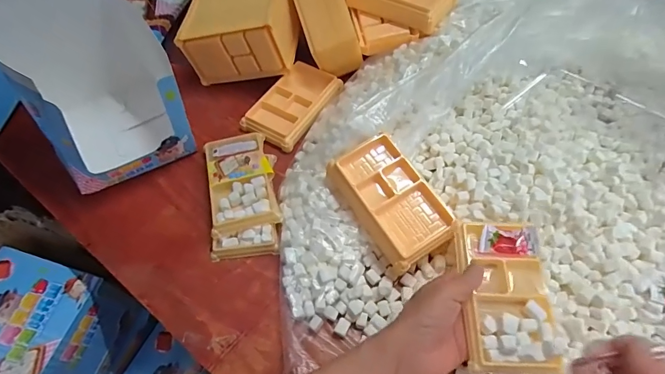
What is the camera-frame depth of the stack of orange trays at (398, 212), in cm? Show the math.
Edge pixels: (353, 149), (429, 253)
Real size across the view ≈ 14.0 cm
Size in the image = √((429 - 353)² + (253 - 149)²) = 129 px
Focal length ≈ 390 px
Depth = focal length × real size / size in the image = 390 × 14.0 / 129 = 42.3 cm
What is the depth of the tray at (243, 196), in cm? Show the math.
Edge pixels: (241, 134), (248, 256)
Real size across the view ≈ 14.5 cm
Size in the image = √((248 - 241)² + (256 - 134)²) = 122 px
Depth = focal length × real size / size in the image = 390 × 14.5 / 122 = 46.4 cm
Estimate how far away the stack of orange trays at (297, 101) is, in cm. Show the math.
Edge pixels: (322, 70), (265, 139)
Real size across the view ≈ 12.5 cm
Size in the image = √((322 - 265)² + (139 - 70)²) = 89 px
Depth = focal length × real size / size in the image = 390 × 12.5 / 89 = 54.8 cm
